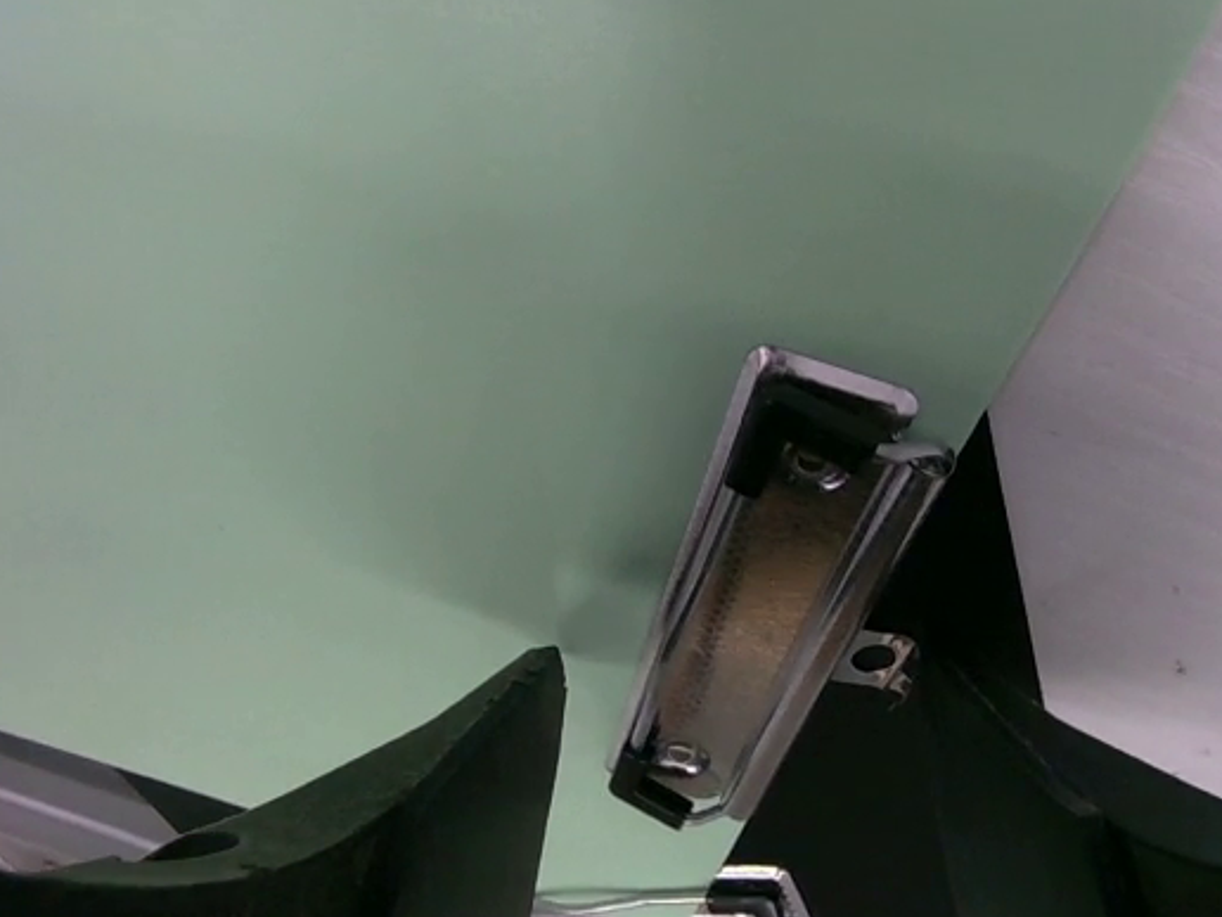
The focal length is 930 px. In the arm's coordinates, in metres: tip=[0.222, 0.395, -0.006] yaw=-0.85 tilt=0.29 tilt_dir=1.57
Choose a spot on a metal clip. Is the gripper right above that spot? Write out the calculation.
Metal clip: at (818, 494)
Going straight down, the gripper lands at: (742, 677)
Offset right in the image ~ 0.011 m
Offset up in the image ~ 0.038 m
Image right, in the arm's axes = (cos(yaw), sin(yaw)) = (cos(-0.85), sin(-0.85)) = (0.660, -0.751)
Image up, in the arm's axes = (-sin(yaw), cos(yaw)) = (0.751, 0.660)
Move = offset right * image right + offset up * image up = 0.011 * (0.660, -0.751) + 0.038 * (0.751, 0.660) = (0.036, 0.017) m
Goal = tip + move = (0.222, 0.395) + (0.036, 0.017) = (0.258, 0.412) m
Length of the move = sqrt(0.036**2 + 0.017**2) = 0.040 m
Lined up (within 0.02 m)? 0.040 >= 0.02, so no
